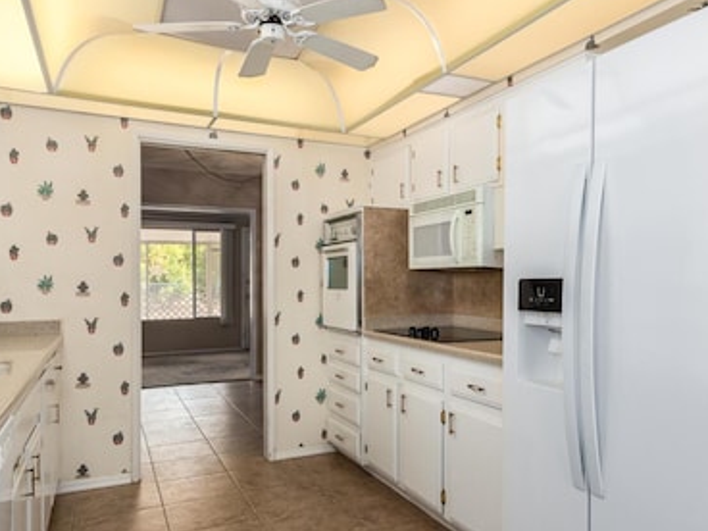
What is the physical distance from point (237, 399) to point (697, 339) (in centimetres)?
552

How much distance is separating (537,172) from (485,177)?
4.29ft

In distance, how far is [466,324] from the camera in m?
3.87

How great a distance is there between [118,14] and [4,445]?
7.35 feet

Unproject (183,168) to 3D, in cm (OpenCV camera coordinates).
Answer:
(-206, -120, 744)

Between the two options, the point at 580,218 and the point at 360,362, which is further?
the point at 360,362

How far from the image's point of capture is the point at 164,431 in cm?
506

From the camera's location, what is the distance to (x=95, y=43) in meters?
3.38

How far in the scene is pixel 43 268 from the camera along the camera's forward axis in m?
3.78

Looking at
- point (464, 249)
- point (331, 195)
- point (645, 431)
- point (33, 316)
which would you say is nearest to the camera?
point (645, 431)

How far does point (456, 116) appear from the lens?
3.50m

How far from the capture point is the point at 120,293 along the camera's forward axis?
394 cm

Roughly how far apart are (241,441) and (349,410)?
1172 millimetres

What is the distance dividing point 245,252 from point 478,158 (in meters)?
6.77

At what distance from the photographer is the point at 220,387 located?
22.7ft

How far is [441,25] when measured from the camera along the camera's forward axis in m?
2.98

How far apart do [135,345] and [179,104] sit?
1.60 m

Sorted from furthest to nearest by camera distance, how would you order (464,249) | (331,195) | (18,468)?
(331,195) > (464,249) > (18,468)

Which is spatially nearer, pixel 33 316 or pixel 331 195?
pixel 33 316

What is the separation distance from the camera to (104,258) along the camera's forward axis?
3.92 metres

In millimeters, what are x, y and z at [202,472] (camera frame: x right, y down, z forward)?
(-985, 1374, 4001)

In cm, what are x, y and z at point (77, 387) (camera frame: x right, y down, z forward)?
(-170, 76, 383)

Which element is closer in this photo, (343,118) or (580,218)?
(580,218)
